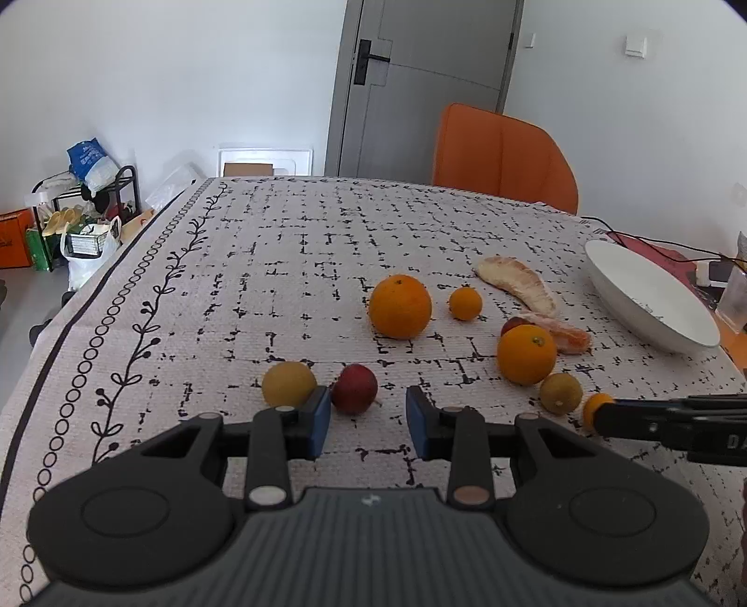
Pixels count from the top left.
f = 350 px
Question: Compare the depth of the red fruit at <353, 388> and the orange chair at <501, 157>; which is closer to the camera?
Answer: red fruit

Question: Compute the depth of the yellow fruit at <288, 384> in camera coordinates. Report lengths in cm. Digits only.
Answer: 15.9

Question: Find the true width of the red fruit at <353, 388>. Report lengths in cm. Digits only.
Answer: 2.1

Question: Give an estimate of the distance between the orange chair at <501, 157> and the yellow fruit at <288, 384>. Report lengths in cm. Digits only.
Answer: 86.7

